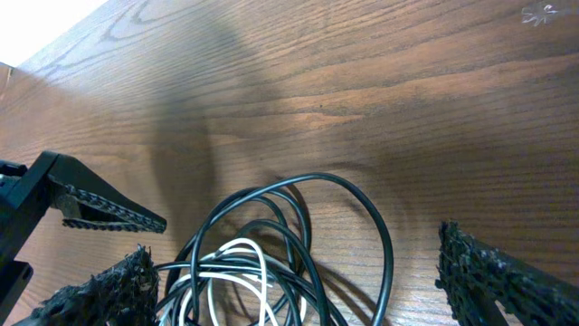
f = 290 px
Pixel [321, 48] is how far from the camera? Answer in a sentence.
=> Looking through the camera, pixel [321, 48] is about 24.6 cm away.
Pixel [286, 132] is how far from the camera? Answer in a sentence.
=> Looking through the camera, pixel [286, 132] is about 24.0 cm away.
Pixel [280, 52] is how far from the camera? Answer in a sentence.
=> Looking through the camera, pixel [280, 52] is about 27.0 cm away.
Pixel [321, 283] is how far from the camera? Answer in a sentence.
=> Looking through the camera, pixel [321, 283] is about 17.3 cm away.
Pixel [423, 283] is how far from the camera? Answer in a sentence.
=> Looking through the camera, pixel [423, 283] is about 16.0 cm away.
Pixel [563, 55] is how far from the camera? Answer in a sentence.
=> Looking through the camera, pixel [563, 55] is about 15.6 cm away.
